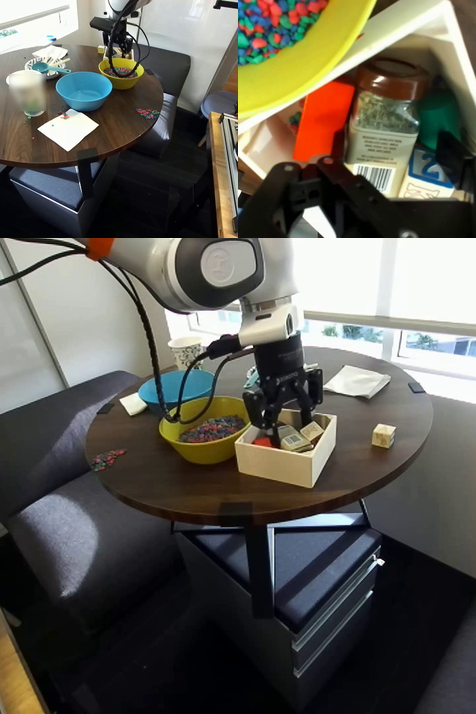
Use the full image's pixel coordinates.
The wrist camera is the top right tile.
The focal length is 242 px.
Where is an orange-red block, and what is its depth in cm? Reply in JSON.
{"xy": [322, 122], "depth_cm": 16.0}
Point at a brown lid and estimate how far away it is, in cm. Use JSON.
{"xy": [394, 81], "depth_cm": 13.6}
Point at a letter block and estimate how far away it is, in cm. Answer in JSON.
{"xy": [425, 175], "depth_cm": 15.8}
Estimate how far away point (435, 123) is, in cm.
16.1
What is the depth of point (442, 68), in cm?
15.9
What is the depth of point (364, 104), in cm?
14.7
